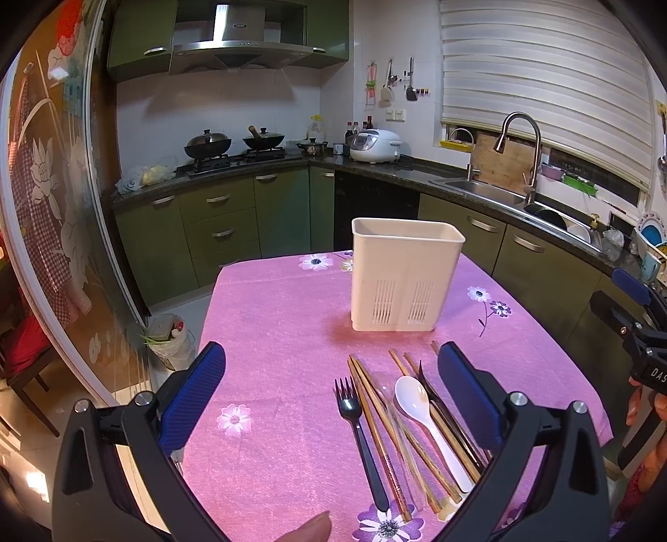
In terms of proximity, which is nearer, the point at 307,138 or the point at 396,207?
the point at 396,207

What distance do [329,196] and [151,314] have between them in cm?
140.6

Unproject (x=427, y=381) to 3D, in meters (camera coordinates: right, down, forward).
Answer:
(0.124, 0.138, 0.293)

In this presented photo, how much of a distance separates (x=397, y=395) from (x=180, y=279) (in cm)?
155.1

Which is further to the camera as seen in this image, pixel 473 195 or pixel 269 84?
pixel 269 84

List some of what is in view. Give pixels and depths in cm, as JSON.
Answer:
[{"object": "wooden chopsticks", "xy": [371, 420], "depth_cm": 25.2}, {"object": "white spoon", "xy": [413, 400], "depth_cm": 26.5}, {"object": "white utensil holder", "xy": [402, 277], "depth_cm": 32.1}, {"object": "pink-clothed worktop", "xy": [271, 316], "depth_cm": 40.6}]

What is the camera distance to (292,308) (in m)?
0.42

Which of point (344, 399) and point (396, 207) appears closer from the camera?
point (344, 399)

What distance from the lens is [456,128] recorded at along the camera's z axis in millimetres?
1313

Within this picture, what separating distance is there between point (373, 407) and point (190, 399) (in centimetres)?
24.6

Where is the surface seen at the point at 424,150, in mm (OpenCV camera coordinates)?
(618, -821, 1483)

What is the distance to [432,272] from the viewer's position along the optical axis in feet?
1.02

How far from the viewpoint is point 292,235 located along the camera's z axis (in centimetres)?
180.5

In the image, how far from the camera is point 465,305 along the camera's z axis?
42.7 centimetres

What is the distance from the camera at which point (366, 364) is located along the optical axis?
32.6 cm

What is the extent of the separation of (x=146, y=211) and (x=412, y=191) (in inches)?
53.75

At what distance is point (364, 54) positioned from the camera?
147.0 centimetres

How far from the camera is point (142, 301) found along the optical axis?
1.32 metres
